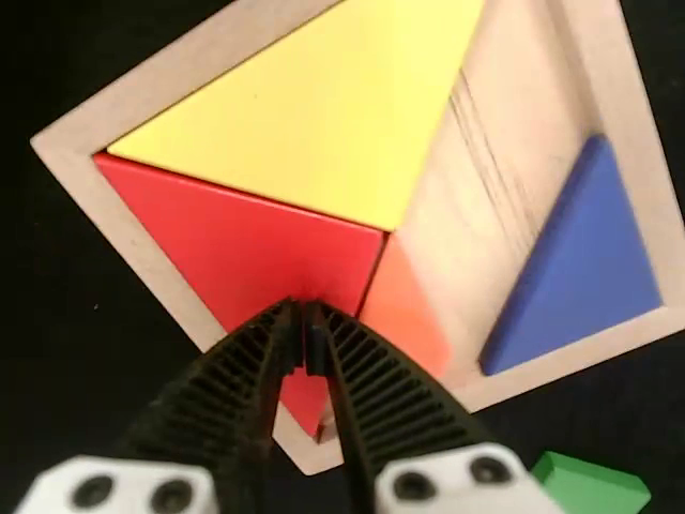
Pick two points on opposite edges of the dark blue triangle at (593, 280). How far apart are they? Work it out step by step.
Physical size ≈ 3.5 cm
Endpoints: (533, 250), (651, 309)
Size in the image = √((651 − 533)² + (309 − 250)²) = 132 px
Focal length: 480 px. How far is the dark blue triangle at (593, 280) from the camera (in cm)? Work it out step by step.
Distance from the camera = focal length × physical size ÷ size in the image = 480 × 3.5 ÷ 132 = 12.7 cm
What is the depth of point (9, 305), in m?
0.13
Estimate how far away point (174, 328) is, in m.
0.13
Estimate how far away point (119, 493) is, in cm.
7.0
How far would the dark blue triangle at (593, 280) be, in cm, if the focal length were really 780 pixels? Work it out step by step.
Distance from the camera = focal length × physical size ÷ size in the image = 780 × 3.5 ÷ 132 = 20.7 cm
